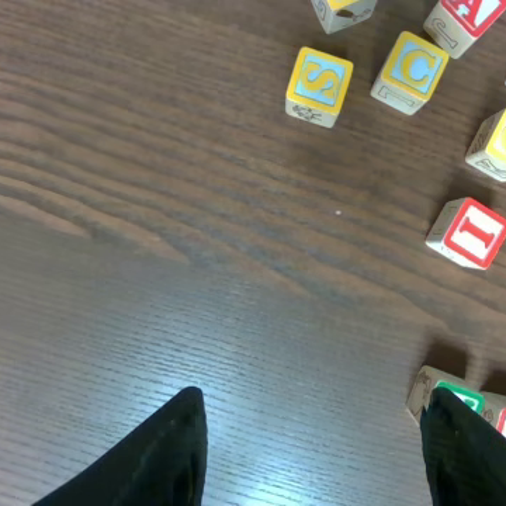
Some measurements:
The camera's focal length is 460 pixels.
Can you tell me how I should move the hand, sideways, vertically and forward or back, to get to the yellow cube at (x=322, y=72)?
6 millimetres right, 52 millimetres up, 189 millimetres forward
